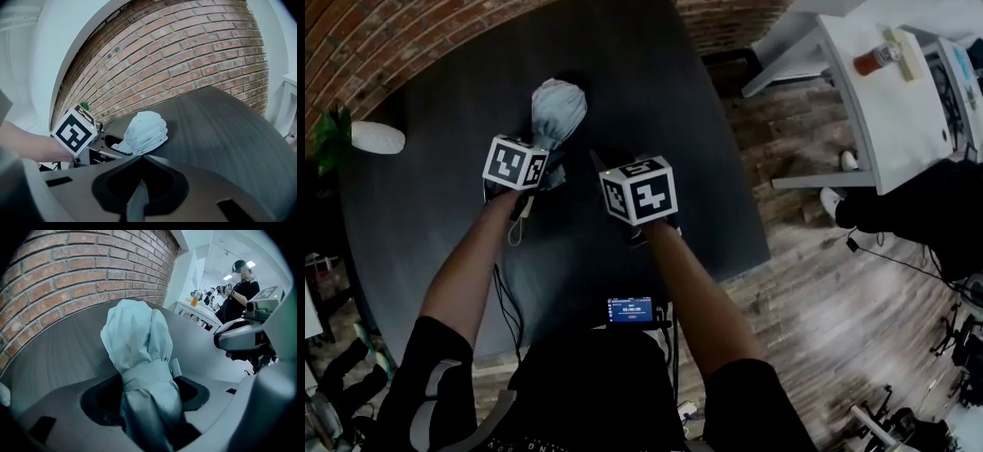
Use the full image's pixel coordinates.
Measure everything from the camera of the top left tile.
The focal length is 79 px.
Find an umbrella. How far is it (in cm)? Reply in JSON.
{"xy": [145, 132], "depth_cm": 20.1}
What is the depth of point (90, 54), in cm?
45.7
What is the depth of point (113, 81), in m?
0.541
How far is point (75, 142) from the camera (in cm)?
11.6
